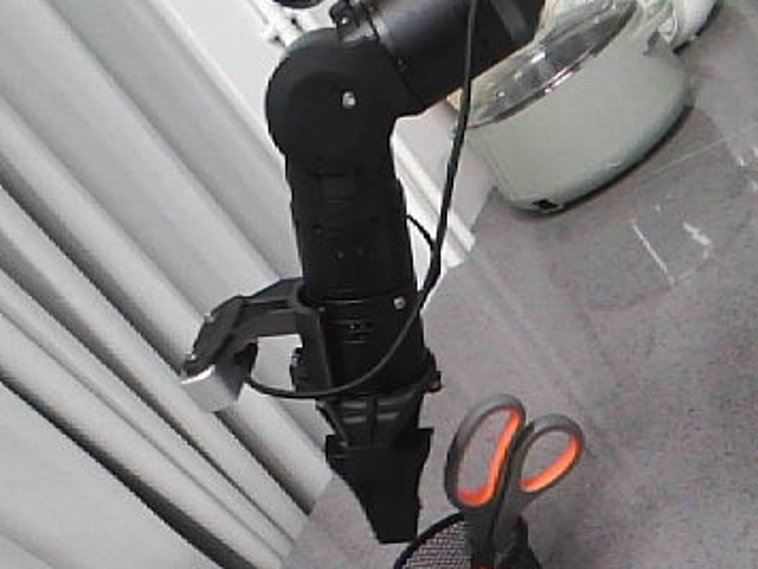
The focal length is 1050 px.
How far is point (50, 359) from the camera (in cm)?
85.2
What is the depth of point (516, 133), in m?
1.131
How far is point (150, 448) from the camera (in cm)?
89.6
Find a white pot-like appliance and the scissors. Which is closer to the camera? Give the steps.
White pot-like appliance: pixel (567, 114), depth ≈ 110.0 cm
Scissors: pixel (495, 493), depth ≈ 56.5 cm
Comparison: 56.5 < 110.0
Closer: scissors
